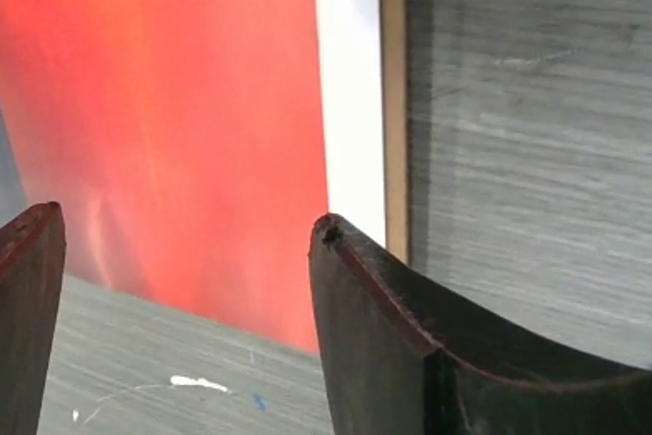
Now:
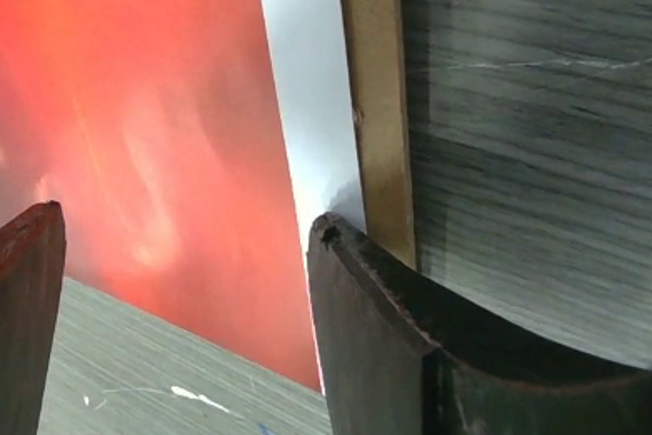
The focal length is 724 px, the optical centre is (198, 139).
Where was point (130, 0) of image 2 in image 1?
[193, 33]
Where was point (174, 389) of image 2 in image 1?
[173, 379]
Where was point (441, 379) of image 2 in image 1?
on the gripper
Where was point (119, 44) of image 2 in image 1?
[176, 67]
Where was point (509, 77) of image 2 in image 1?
[462, 74]
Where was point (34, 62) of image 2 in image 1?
[92, 88]
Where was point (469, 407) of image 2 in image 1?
on the gripper
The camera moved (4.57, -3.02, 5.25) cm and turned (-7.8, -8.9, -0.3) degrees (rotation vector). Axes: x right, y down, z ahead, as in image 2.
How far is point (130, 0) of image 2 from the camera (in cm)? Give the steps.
Match in image 1: (193, 33)
Lens distortion: small
Corrected for the turn = (193, 33) rotated by (7.8, 8.9, 0.3) degrees = (309, -72)
Parallax in x = 309 - 130 = 179 px
Pixels from centre = 309 - 198 = 111 px
Depth = (focal length × move right - pixels from centre × move ahead) / parallax = (724 × 4.57 - 111 × 5.25) / 179 = (3308.68 - 582.75) / 179 = 2725.93 / 179 = 15.2 cm
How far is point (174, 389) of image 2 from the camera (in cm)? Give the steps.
Match in image 1: (173, 379)
Lens distortion: small
Corrected for the turn = (173, 379) rotated by (7.8, 8.9, 0.3) degrees = (284, 275)
Parallax in y = 275 - 389 = -114 px
Pixels from centre = 275 - 139 = 136 px
Depth = (focal length × move down - pixels from centre × move ahead) / parallax = (724 × (-3.02) - 136 × 5.25) / (-114) = (-2186.48 - 714) / (-114) = -2900.48 / (-114) = 25.4 cm
